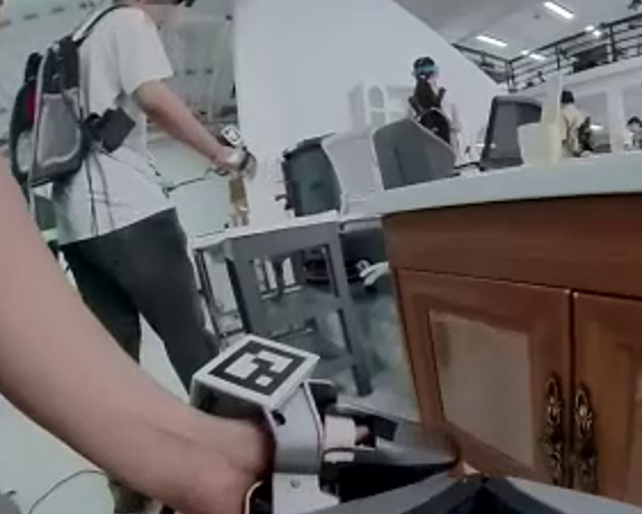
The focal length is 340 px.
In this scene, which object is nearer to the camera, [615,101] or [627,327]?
[627,327]

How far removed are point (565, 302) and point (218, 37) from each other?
425.2 centimetres

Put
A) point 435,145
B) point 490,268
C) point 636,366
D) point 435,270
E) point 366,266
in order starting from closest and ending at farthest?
1. point 636,366
2. point 490,268
3. point 435,270
4. point 435,145
5. point 366,266

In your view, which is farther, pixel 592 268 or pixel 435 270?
pixel 435 270

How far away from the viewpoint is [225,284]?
273.9cm

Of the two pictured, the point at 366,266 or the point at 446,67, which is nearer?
the point at 366,266

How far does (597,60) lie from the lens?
4.444 meters

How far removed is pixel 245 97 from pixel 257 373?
305.0 cm

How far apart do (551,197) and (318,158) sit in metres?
2.304

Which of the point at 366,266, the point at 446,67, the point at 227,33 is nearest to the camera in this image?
the point at 366,266

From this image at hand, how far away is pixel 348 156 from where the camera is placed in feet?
6.172

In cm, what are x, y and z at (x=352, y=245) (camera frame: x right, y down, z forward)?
(20.6, -7.7, 238.3)

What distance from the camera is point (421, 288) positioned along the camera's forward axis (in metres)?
0.420

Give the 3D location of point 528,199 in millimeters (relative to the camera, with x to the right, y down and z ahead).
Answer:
(150, -49, 231)

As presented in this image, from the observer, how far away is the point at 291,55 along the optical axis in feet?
11.266

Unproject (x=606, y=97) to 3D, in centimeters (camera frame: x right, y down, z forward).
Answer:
(437.8, -300.0, 434.0)

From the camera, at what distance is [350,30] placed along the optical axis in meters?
3.699

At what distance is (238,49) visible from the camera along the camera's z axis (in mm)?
2852

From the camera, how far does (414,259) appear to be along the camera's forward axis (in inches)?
16.32

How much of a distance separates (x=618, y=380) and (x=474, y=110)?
197.47 inches

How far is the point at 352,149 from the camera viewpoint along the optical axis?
182.3cm

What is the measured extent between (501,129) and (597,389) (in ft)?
5.543

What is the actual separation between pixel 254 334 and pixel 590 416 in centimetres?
118.8
